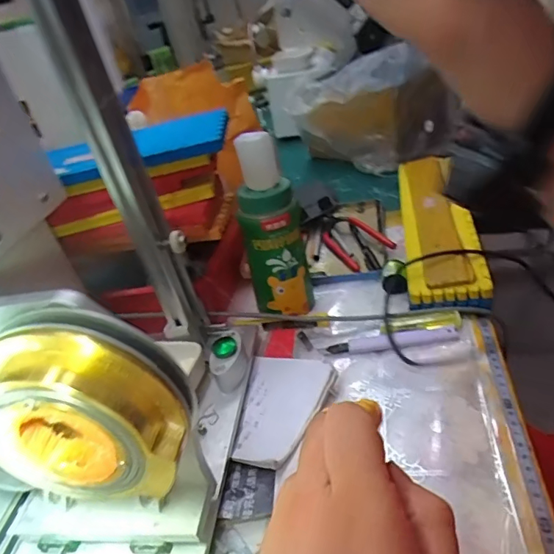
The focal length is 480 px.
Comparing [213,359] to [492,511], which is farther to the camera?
[213,359]

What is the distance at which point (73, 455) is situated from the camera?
0.267 meters

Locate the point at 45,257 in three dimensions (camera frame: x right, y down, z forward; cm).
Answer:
(-22.9, -1.9, 47.4)

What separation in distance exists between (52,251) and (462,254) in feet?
1.383

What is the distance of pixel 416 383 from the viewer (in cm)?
42.0

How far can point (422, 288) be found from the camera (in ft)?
1.598

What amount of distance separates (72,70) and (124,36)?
4.564 feet

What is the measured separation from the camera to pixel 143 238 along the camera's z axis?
413mm

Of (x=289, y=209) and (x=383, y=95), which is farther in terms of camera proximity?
(x=383, y=95)

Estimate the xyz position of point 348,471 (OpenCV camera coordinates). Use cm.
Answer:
(2.6, 7.1, 17.6)

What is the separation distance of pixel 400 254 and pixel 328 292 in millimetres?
103

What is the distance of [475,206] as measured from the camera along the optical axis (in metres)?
0.291

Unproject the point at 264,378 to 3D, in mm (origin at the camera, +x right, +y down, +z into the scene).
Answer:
(-12, 97, 455)

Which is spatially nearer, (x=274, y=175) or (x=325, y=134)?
(x=274, y=175)

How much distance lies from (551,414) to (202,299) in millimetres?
414

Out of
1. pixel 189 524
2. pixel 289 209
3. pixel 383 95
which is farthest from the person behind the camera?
pixel 383 95

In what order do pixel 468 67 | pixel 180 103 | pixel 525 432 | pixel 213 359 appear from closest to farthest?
pixel 468 67 < pixel 525 432 < pixel 213 359 < pixel 180 103

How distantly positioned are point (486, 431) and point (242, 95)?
42.0 cm

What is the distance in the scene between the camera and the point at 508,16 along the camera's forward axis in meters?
0.247

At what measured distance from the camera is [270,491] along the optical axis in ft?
1.174

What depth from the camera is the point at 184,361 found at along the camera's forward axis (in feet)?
1.509

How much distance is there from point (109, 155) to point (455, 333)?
34.4 centimetres

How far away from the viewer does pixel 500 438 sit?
36.0 centimetres
